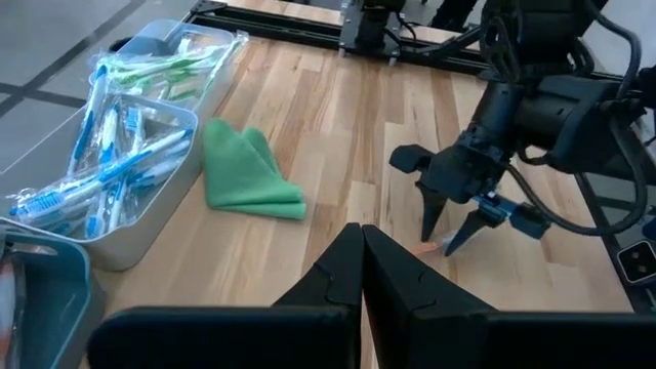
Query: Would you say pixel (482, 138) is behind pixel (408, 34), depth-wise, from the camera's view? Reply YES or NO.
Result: NO.
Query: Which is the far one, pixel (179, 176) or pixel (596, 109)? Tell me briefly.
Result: pixel (179, 176)
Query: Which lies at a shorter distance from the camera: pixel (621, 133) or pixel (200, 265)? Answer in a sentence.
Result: Pretty sure it's pixel (621, 133).
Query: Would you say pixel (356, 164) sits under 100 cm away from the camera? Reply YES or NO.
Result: YES.
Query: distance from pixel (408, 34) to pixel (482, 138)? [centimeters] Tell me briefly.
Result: Straight line: 50.7 cm.
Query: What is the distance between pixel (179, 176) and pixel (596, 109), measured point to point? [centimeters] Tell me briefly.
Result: ~42.0 cm
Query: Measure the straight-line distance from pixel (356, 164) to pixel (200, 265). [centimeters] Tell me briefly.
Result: Looks like 25.9 cm.
